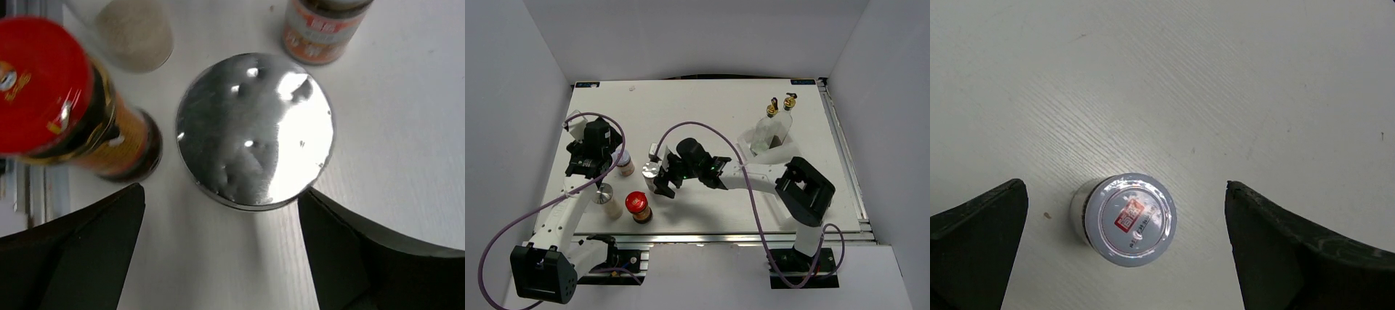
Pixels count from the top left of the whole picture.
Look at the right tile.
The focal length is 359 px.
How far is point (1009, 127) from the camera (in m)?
0.308
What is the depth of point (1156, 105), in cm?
35.0
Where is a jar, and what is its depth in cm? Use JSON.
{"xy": [1130, 219], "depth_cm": 23.2}
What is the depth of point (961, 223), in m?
0.097
